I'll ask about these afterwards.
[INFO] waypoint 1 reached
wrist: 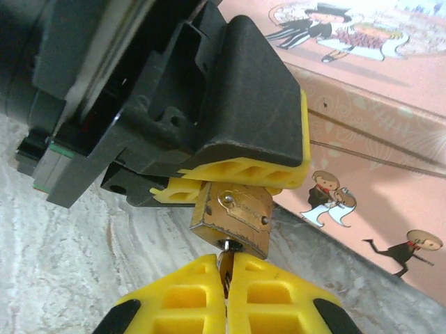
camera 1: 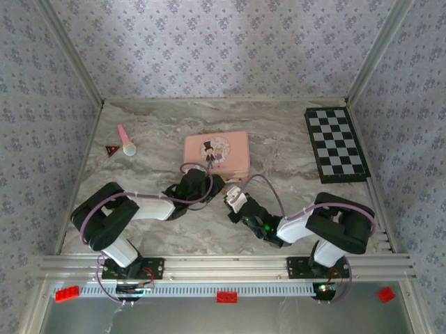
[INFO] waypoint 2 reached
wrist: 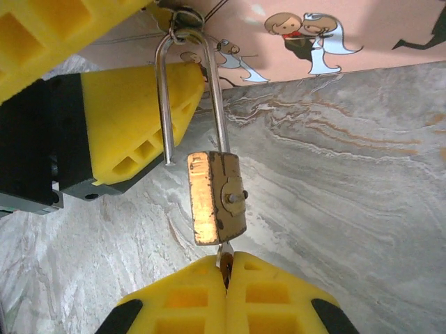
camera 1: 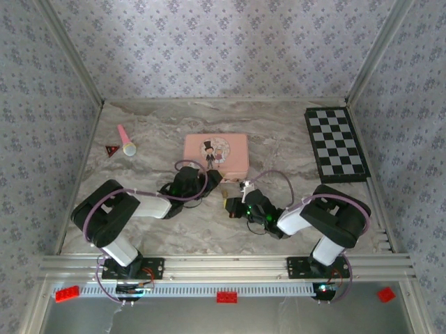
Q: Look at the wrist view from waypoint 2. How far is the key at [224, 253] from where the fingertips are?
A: approx 1.0 cm
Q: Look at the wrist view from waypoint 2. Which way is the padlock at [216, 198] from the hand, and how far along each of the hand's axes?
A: Move the gripper 0.3 cm to the left, 3.1 cm up and 0.3 cm back.
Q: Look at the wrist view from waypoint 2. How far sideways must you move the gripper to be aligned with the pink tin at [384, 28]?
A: It's 4.8 cm to the right.
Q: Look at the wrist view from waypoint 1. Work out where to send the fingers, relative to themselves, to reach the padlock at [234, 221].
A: 0.2 cm to the right, 1.7 cm up and 0.5 cm forward to get there.
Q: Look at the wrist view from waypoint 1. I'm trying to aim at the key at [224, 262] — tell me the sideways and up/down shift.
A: I'd say 0.1 cm to the left and 0.9 cm up.
